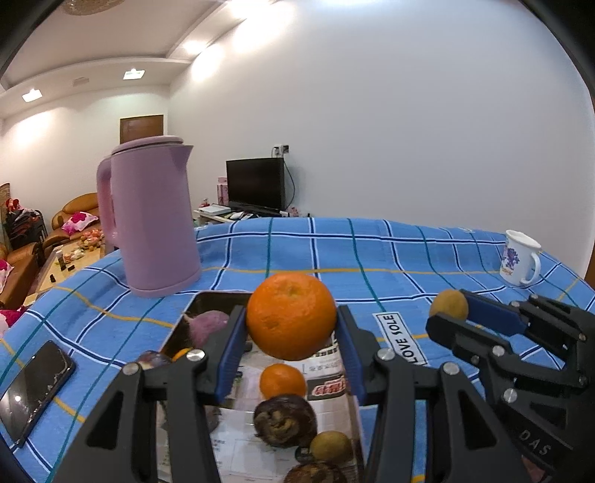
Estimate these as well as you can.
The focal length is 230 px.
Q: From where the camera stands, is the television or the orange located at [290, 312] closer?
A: The orange.
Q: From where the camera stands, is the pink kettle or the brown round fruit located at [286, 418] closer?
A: The brown round fruit.
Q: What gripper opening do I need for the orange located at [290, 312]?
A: 43 millimeters.
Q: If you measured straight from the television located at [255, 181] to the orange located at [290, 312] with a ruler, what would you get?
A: 1986 millimeters.
